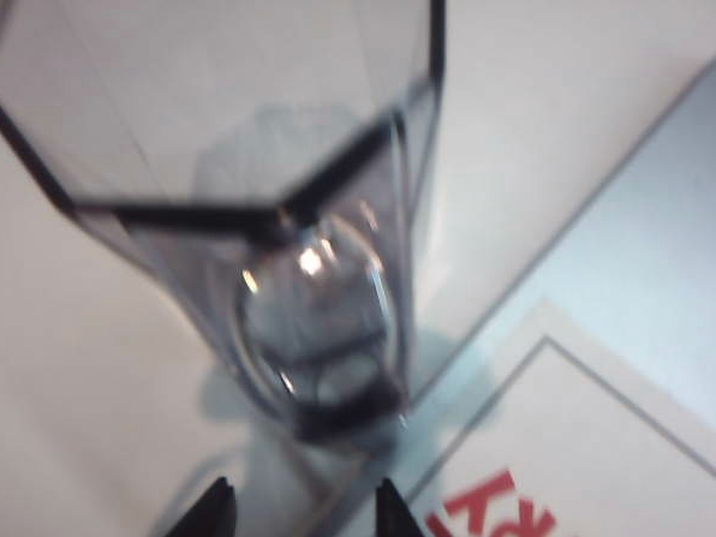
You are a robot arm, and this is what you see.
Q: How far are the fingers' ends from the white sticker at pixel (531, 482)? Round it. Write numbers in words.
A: Seven centimetres.
